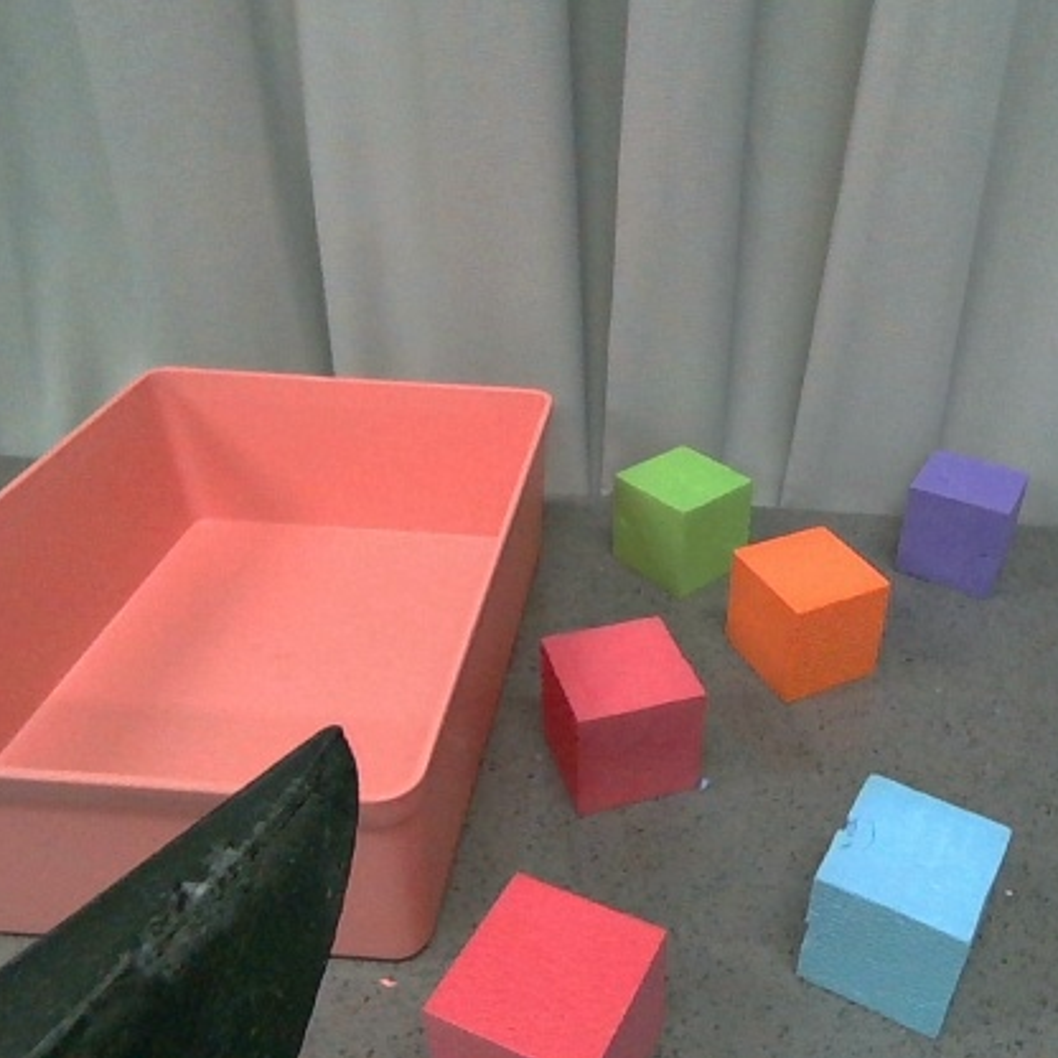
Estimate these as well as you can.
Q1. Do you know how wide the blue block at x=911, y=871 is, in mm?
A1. 57

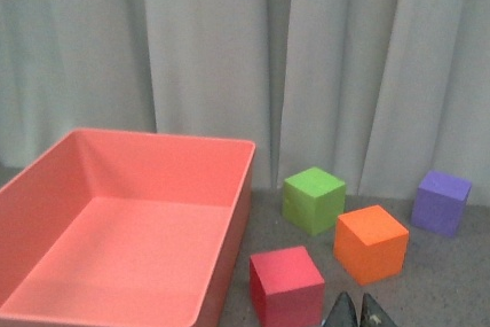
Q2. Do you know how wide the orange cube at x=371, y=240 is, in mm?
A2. 93

